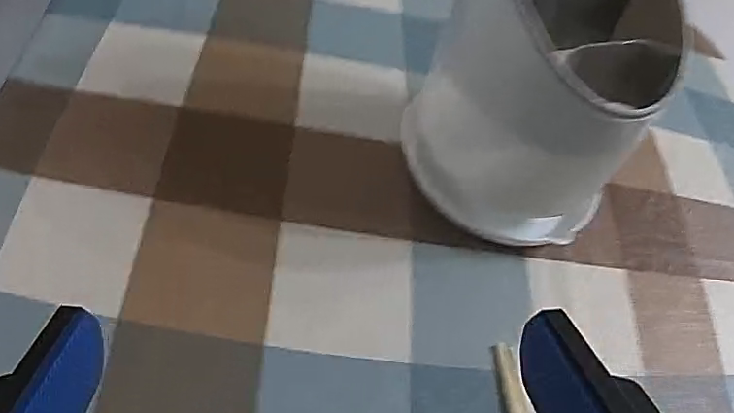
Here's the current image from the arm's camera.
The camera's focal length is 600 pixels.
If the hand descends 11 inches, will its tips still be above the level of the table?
Nope
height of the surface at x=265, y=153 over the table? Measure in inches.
0.0
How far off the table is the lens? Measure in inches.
9.1
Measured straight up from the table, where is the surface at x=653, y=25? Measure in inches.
4.4
